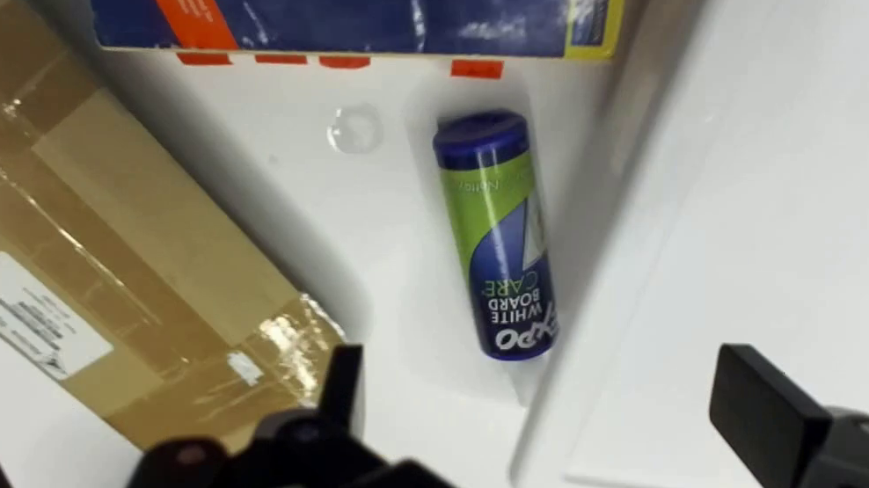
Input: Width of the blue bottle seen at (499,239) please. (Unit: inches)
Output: approximately 2.0 in
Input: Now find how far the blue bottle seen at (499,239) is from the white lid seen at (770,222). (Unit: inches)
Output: approximately 5.4 in
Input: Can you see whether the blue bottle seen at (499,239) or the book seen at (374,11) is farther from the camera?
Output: the blue bottle
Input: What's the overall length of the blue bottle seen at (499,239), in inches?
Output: approximately 6.0 in
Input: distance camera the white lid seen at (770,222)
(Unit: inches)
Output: approximately 10.5 in
